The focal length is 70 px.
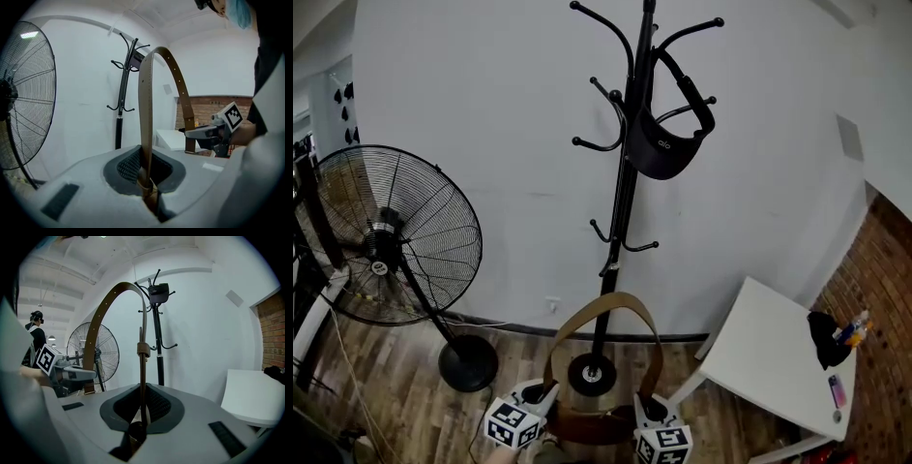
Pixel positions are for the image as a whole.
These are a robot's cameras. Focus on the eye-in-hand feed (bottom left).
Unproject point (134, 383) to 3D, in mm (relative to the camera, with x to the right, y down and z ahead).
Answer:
(-140, 516, 978)

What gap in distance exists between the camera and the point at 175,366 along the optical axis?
0.725m

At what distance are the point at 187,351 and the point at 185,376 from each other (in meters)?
0.304

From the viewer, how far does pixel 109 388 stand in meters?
1.267

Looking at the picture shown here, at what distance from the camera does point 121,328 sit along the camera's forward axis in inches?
39.71

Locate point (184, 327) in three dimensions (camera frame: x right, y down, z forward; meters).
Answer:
(0.459, -0.251, 0.659)

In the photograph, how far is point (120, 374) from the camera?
107.9cm

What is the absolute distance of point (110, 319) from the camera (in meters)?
1.111

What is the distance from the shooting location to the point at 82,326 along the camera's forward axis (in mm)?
629

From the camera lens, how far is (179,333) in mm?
689

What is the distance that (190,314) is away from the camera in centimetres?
61.9

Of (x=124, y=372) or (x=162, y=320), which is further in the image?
(x=124, y=372)

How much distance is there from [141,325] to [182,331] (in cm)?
51.4

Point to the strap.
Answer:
(142, 369)

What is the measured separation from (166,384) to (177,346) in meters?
0.493

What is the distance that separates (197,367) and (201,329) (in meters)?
0.415

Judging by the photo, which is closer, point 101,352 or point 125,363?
point 101,352

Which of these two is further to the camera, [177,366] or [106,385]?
[106,385]
